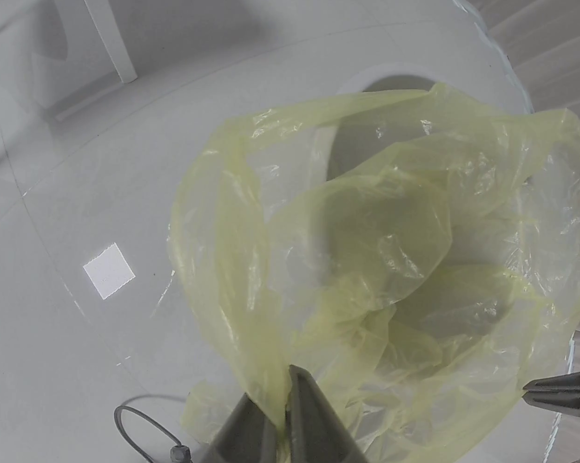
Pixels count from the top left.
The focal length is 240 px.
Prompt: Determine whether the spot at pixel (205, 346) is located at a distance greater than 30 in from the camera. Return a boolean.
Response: False

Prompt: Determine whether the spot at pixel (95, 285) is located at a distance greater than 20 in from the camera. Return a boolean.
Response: False

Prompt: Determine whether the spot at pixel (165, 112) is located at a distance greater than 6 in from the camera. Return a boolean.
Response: True

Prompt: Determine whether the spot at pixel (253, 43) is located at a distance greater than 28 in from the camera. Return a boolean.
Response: False

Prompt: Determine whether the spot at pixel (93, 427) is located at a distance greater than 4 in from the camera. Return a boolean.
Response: True

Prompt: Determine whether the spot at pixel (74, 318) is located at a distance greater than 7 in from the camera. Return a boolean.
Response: True

